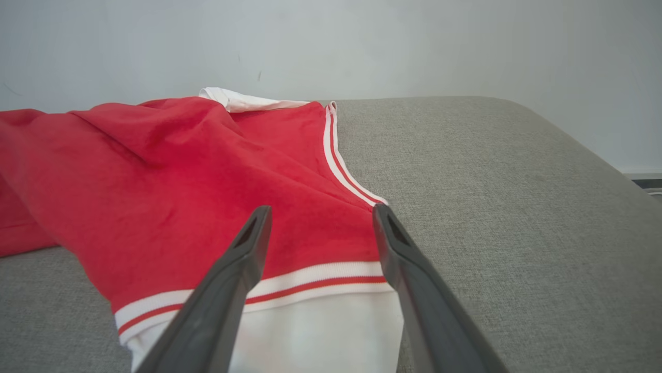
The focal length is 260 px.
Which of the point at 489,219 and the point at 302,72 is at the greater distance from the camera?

The point at 302,72.

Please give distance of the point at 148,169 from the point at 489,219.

272 millimeters.

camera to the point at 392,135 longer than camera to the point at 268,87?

No.

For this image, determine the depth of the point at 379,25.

435 millimeters.

